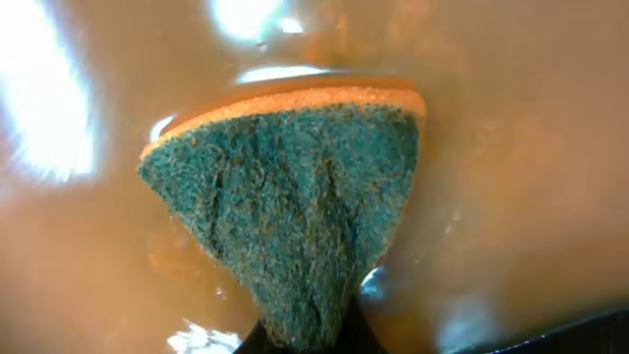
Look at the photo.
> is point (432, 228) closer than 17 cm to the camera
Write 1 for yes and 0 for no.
1
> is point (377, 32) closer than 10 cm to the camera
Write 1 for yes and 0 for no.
1
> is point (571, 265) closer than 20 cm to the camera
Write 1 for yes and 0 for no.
1
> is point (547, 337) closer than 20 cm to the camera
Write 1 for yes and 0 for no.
1
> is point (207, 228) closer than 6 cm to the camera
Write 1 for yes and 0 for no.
0
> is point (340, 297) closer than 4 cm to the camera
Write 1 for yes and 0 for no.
0
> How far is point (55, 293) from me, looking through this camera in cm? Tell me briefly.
Somewhere near 8.9 cm.
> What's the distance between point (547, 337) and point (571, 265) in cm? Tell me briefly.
Best guess: 2.5 cm.
